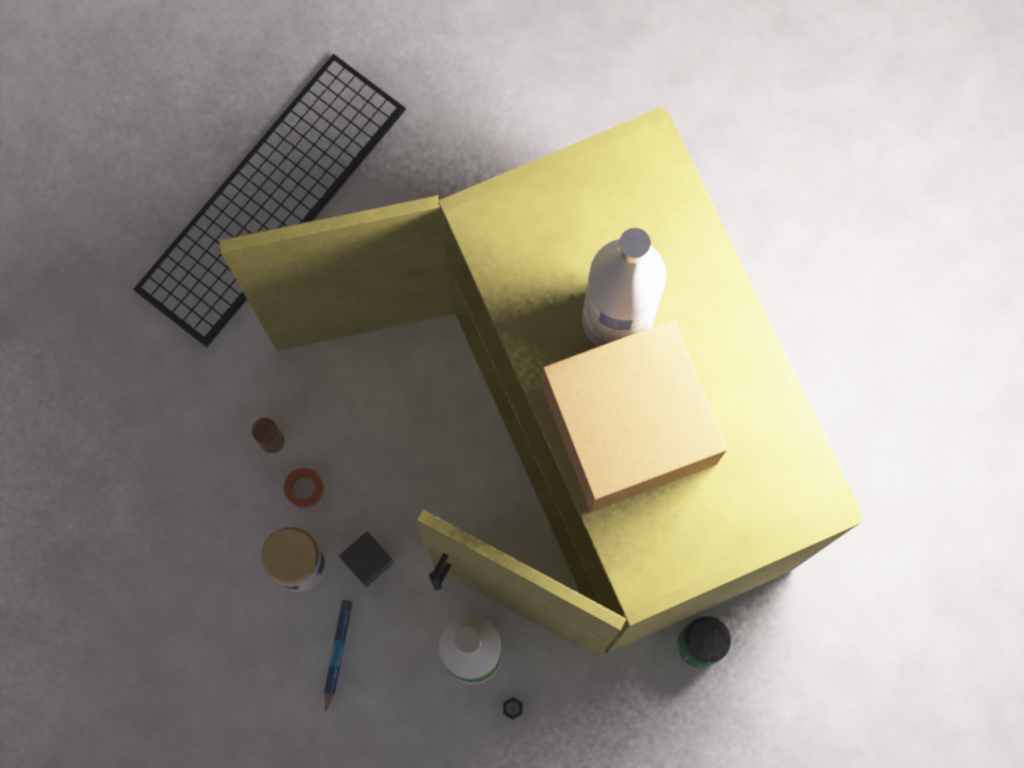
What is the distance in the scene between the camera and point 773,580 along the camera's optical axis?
2479 millimetres

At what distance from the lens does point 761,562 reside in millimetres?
1981

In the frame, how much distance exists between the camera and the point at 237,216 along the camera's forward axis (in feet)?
8.407

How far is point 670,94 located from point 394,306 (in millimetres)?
515

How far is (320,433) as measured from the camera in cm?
251.9

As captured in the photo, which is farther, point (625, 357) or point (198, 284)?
point (198, 284)

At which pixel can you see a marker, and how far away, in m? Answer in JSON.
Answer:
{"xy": [337, 651], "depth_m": 2.446}

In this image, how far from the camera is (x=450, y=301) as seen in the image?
8.129 feet

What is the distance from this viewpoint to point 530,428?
225.8 cm

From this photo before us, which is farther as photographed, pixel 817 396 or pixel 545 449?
pixel 817 396

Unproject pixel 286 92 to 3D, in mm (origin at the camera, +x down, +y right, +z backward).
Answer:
(-409, -316, -2617)

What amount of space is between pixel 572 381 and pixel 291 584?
62.3 centimetres

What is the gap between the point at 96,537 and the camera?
2.491m

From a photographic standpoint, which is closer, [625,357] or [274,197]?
[625,357]

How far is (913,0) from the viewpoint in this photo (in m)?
2.644

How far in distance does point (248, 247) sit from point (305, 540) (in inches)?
18.83

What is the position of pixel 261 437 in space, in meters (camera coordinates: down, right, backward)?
(0.070, -0.327, -2.436)

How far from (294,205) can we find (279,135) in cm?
10.5
